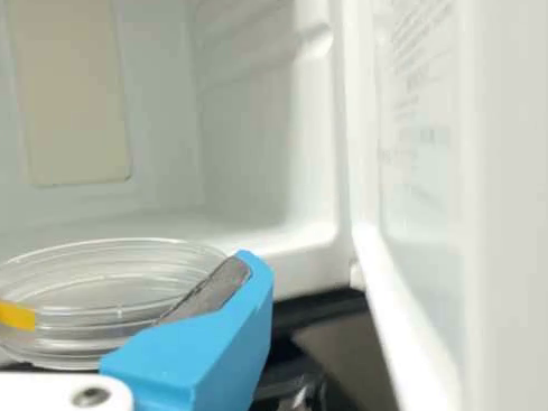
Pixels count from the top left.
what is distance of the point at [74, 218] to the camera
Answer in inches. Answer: About 20.2in from the camera.
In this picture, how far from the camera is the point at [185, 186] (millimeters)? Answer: It's roughly 546mm from the lens.
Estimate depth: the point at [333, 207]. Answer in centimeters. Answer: 33.0cm.
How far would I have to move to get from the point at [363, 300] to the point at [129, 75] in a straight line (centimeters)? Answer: Approximately 33.8cm.
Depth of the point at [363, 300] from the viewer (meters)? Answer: 0.333m.
